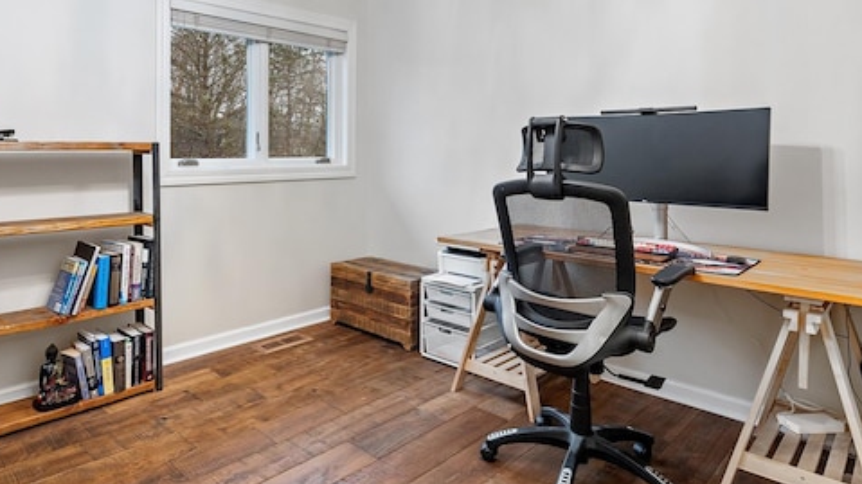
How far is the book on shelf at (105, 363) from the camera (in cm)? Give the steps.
Opposite edges: (102, 333), (110, 394)
Physical span ≈ 28.6 cm
Span in pixels = √((110 − 102)² + (394 − 333)²) = 62 px
Focal length ≈ 580 px
Distance from the camera = focal length × physical span ÷ span in pixels = 580 × 28.6 ÷ 62 = 267.5 cm
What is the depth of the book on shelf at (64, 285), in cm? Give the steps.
Opposite edges: (78, 258), (55, 313)
Physical span ≈ 27.1 cm
Span in pixels = √((78 − 55)² + (313 − 258)²) = 60 px
Distance from the camera = focal length × physical span ÷ span in pixels = 580 × 27.1 ÷ 60 = 262.0 cm
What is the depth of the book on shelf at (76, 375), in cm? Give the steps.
Opposite edges: (68, 347), (85, 399)
Physical span ≈ 24.8 cm
Span in pixels = √((85 − 68)² + (399 − 347)²) = 55 px
Distance from the camera = focal length × physical span ÷ span in pixels = 580 × 24.8 ÷ 55 = 261.5 cm
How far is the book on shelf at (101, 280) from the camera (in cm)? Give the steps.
Opposite edges: (105, 252), (98, 309)
Physical span ≈ 26.1 cm
Span in pixels = √((105 − 98)² + (309 − 252)²) = 57 px
Distance from the camera = focal length × physical span ÷ span in pixels = 580 × 26.1 ÷ 57 = 265.6 cm
